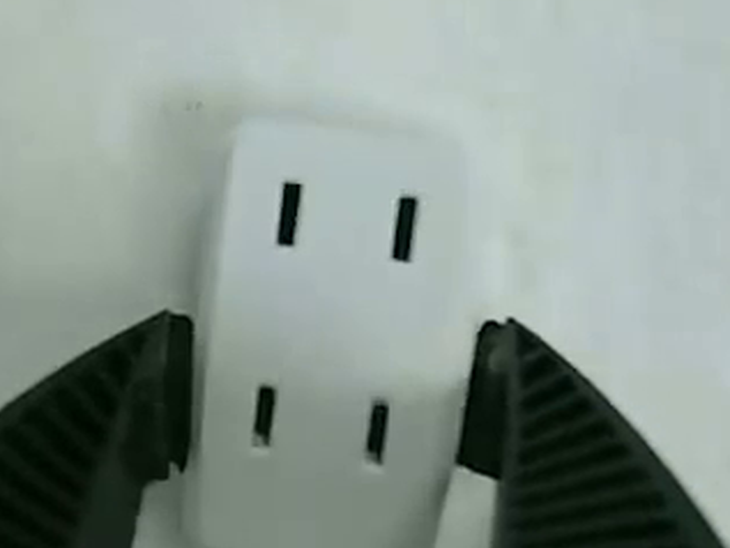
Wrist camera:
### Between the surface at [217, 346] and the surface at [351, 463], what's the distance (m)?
Approx. 0.02 m

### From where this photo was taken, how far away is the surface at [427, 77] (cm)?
Approx. 14 cm

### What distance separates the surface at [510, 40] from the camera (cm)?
Approx. 14 cm

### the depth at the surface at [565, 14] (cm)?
Approx. 14 cm

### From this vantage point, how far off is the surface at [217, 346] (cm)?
Approx. 13 cm

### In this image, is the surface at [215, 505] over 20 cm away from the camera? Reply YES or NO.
NO

